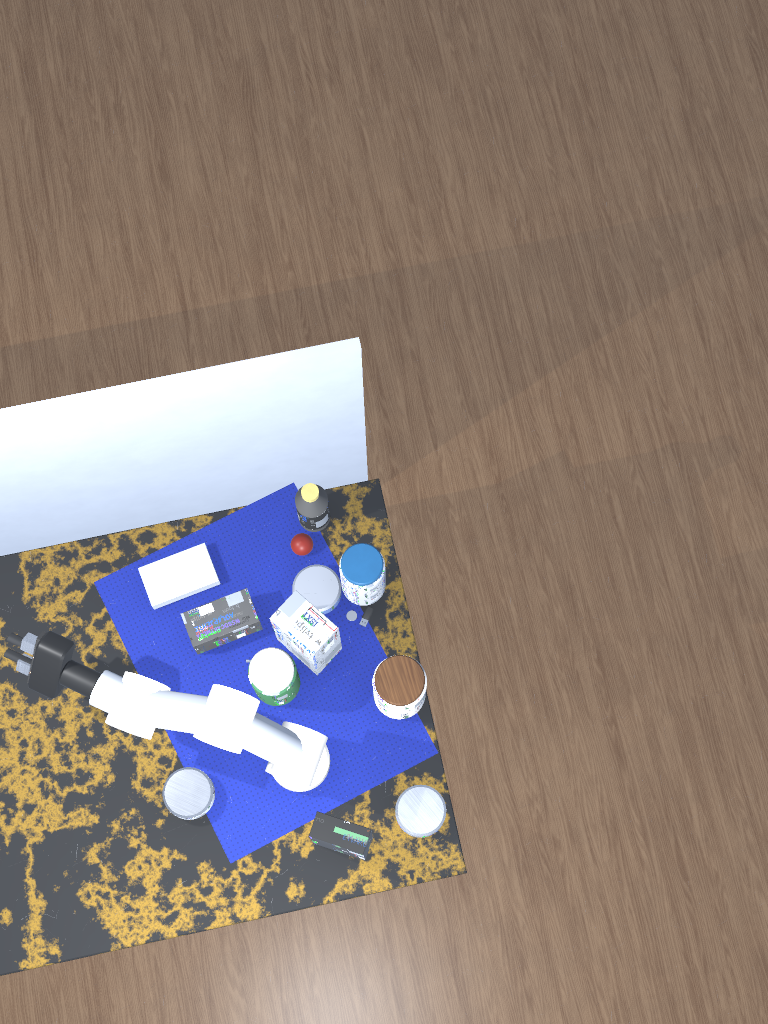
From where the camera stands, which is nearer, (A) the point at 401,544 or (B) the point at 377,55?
(A) the point at 401,544

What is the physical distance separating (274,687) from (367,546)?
27.9cm

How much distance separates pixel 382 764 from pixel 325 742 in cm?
14.2

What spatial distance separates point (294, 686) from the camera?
254.4 cm

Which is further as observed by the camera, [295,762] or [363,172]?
[363,172]

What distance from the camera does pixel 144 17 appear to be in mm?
3832

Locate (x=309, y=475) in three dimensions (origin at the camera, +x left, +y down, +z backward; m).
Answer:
(0.159, -0.078, -3.255)

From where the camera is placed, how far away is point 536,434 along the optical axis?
3.520m

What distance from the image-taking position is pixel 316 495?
2563 millimetres

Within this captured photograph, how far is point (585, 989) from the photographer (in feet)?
10.433

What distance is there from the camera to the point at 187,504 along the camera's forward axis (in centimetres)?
326.7

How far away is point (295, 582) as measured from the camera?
2.643 metres

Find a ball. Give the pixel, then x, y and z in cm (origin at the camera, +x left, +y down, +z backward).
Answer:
(301, 544), at (14.4, 5.7, -265.8)

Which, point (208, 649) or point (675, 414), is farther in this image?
point (675, 414)

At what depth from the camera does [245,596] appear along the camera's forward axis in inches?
102.41

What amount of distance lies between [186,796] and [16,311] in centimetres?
153.0

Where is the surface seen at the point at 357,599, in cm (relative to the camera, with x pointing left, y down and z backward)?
(4.6, 15.1, -262.0)

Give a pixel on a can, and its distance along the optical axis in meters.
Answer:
(188,793), 2.544 meters

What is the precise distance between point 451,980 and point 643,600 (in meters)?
0.925
